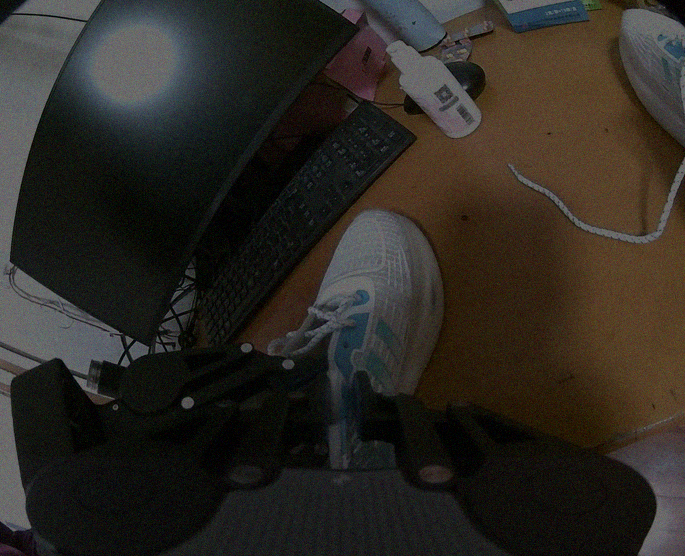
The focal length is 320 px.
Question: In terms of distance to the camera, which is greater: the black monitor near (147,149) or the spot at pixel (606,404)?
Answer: black monitor near (147,149)

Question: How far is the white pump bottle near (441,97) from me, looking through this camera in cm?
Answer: 23.9

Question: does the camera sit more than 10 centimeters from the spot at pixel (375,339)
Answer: Yes

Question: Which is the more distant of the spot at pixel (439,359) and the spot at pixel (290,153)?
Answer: spot at pixel (290,153)

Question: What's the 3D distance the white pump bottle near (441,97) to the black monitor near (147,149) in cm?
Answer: 32.8

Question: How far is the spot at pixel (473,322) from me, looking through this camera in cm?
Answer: 20.8

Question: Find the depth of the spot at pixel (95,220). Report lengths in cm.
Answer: 34.5

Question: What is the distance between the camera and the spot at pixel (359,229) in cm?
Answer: 24.8

